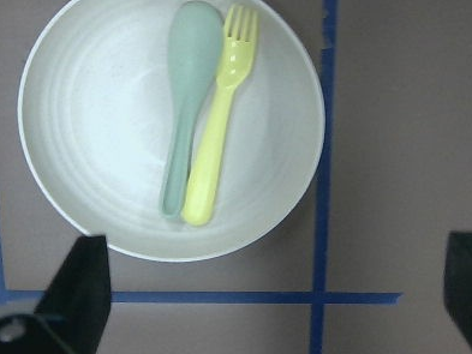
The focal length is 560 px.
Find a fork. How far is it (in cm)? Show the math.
Pixel: (240, 27)
Endpoints: (197, 224), (247, 7)
Apparent size = sqrt((247 - 197)**2 + (224 - 7)**2) = 223 px
Physical size ~ 15.8 cm
Distance = focal length * physical size / apparent size = 560 * 15.8 / 223 = 39.7 cm
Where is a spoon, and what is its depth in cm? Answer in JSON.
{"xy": [195, 42], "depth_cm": 37.7}
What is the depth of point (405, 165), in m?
0.418
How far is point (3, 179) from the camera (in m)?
0.415
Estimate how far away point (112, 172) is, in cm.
41.4
